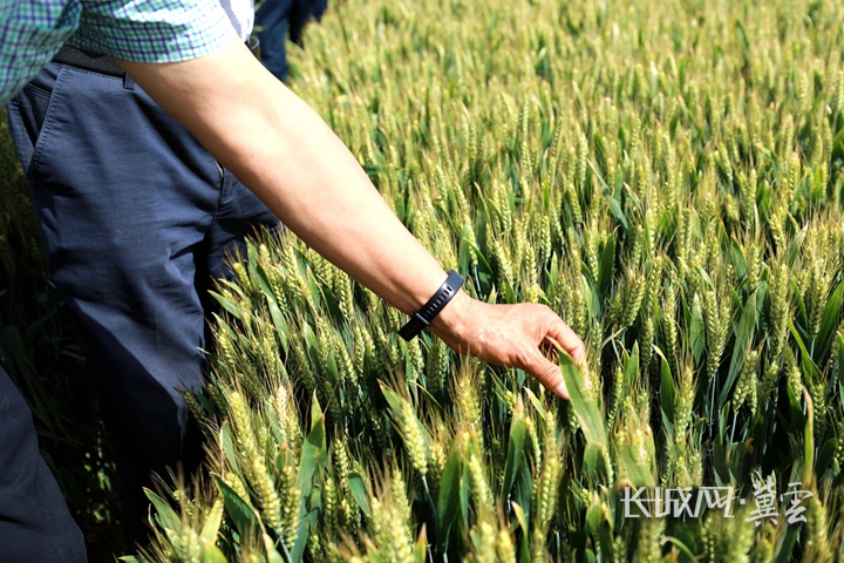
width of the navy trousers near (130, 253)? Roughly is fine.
1 ft.
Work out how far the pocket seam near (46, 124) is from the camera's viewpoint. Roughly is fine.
5 ft.
